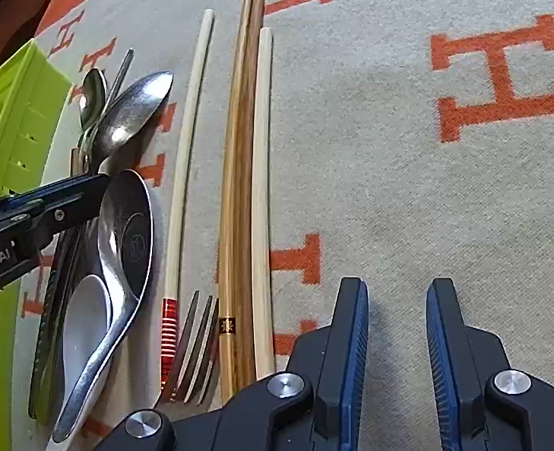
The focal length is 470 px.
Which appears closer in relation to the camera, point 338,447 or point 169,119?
point 338,447

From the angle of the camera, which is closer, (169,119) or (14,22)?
(169,119)

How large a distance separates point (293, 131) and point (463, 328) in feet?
0.345

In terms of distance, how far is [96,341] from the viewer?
200 mm

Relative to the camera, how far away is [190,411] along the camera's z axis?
0.529 feet

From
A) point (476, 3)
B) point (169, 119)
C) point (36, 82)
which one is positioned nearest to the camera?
point (476, 3)

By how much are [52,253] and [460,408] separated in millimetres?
252

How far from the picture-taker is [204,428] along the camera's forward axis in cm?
8.1

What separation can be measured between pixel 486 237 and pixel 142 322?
144mm

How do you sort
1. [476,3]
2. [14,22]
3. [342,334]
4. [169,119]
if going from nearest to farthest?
[342,334] < [476,3] < [169,119] < [14,22]

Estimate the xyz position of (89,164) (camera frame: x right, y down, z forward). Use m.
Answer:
(-0.099, -0.028, 0.228)

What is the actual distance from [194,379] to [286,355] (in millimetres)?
38

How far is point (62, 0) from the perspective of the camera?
1.426 feet

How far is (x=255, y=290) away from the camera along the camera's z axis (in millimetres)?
157

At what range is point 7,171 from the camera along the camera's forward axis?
276 millimetres

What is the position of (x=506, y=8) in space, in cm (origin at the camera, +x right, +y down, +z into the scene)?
(7.8, -7.7, 13.7)

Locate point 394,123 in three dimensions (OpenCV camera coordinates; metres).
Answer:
(0.039, -0.034, 0.151)

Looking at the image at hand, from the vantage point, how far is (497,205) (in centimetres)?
12.3

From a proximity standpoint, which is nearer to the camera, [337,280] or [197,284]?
[337,280]

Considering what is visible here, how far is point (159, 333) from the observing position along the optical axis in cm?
18.7

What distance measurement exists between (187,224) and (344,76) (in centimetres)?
8.8

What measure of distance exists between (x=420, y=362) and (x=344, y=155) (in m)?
0.074

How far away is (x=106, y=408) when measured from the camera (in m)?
0.196
